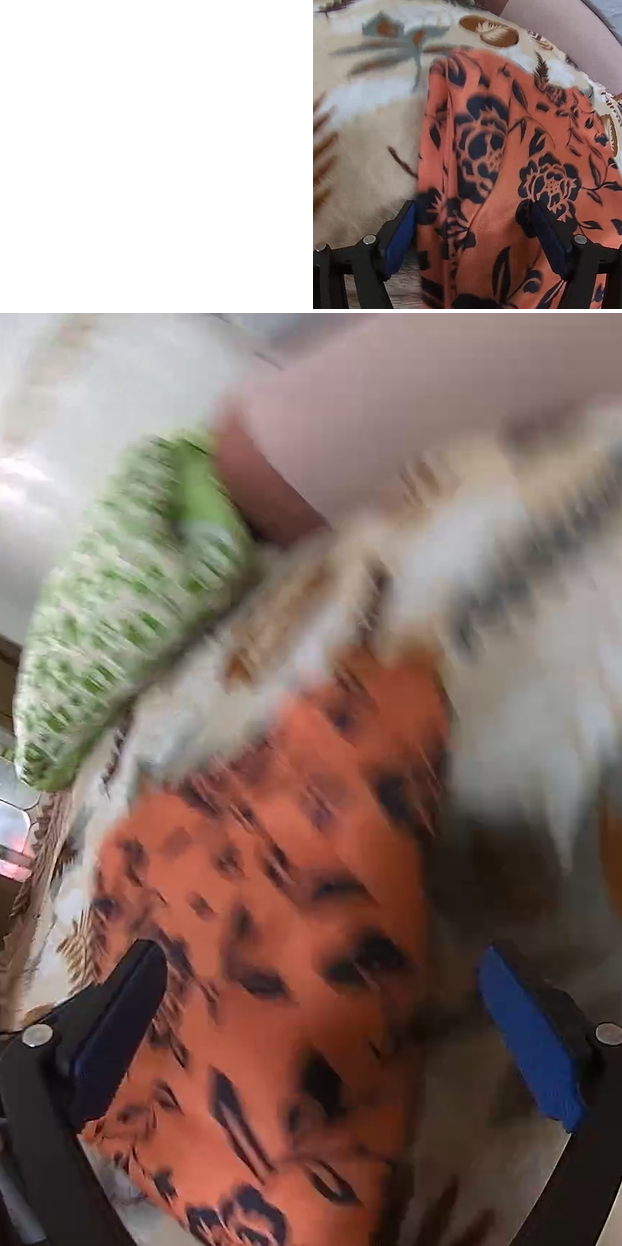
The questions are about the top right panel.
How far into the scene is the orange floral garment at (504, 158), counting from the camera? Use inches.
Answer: about 4.6in
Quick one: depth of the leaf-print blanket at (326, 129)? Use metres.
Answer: about 0.109m
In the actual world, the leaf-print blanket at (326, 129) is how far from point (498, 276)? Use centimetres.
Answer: about 15.7cm
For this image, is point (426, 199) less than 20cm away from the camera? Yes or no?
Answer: yes
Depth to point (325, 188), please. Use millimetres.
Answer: about 94mm
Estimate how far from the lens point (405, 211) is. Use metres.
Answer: about 0.096m
